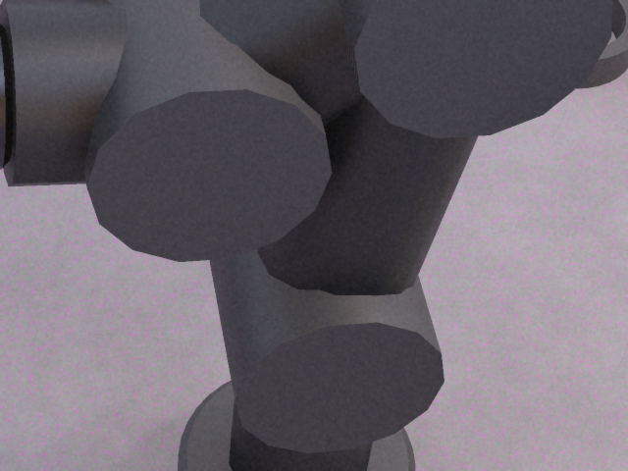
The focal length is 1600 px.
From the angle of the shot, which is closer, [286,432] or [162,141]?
[162,141]

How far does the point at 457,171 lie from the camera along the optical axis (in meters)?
0.61

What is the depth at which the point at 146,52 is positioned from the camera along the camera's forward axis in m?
0.56

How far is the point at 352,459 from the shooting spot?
731 mm

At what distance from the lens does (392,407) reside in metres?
0.67

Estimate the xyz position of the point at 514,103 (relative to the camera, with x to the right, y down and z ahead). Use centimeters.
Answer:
(6.9, -4.5, 55.0)

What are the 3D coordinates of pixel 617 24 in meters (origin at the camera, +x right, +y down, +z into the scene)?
(0.201, -0.140, 1.058)

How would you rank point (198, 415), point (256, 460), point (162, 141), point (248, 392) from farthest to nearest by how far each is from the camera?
1. point (198, 415)
2. point (256, 460)
3. point (248, 392)
4. point (162, 141)

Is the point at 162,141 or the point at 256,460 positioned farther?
the point at 256,460

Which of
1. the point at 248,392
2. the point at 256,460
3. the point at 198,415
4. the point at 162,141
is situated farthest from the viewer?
the point at 198,415

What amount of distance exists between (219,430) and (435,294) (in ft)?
0.57

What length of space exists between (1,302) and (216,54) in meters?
0.35

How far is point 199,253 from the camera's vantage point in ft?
1.96

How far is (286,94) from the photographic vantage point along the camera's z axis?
0.55 metres

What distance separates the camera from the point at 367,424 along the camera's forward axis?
677 millimetres

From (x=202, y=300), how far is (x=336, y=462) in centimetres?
18.4

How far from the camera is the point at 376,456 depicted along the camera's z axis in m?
0.78

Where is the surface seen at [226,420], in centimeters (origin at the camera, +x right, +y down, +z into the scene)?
(-4.3, 9.0, 78.1)

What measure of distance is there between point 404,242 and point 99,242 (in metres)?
0.32

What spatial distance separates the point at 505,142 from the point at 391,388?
356 millimetres

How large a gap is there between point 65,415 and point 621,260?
1.093ft

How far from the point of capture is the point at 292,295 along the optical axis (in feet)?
2.09

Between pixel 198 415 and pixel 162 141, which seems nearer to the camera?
pixel 162 141
